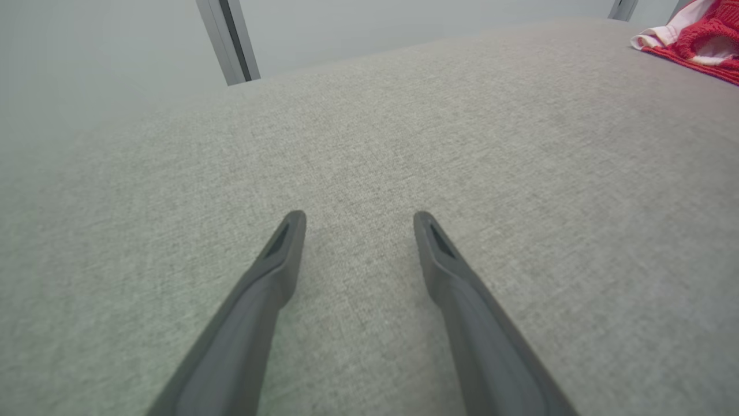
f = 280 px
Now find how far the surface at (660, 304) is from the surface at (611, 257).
20 mm
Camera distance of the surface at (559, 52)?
251 mm
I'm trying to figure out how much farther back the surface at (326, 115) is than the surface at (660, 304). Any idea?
97 mm
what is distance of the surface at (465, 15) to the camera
626 mm
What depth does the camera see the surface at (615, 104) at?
177 mm
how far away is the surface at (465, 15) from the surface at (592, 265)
697 mm
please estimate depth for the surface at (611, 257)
101 mm
